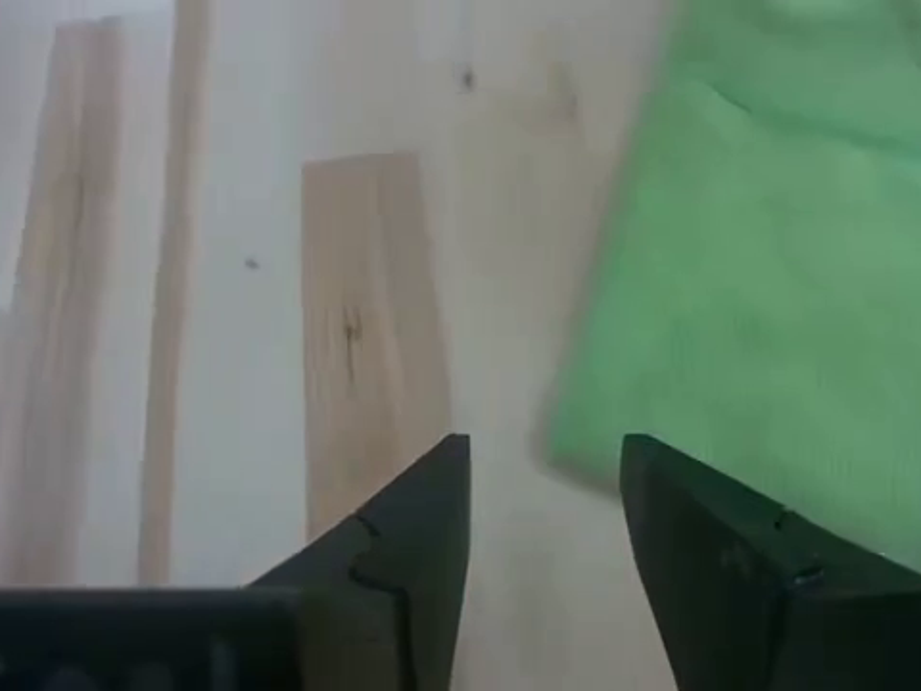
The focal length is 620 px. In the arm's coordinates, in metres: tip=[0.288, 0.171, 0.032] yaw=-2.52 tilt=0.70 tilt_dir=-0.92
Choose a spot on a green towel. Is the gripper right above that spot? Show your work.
Green towel: pixel (841, 329)
Going straight down, the gripper lands at: (533, 488)
Gap right in the picture ≈ 0.084 m
Gap up in the picture ≈ 0.041 m
Picture right, in the arm's axes = (cos(yaw), sin(yaw)) = (cos(-2.52), sin(-2.52)) = (-0.813, -0.582)
Picture up, in the arm's axes = (-sin(yaw), cos(yaw)) = (0.582, -0.813)
Move = gap right · picture right + gap up · picture up = 0.084 · (-0.813, -0.582) + 0.041 · (0.582, -0.813) = (-0.044, -0.082) m
Goal = tip + move = (0.288, 0.171) + (-0.044, -0.082) = (0.244, 0.089) m
Length of the move = √((-0.044)² + (-0.082)²) = 0.093 m
Lined up (within 0.02 m)? 0.093 ≥ 0.02, so no
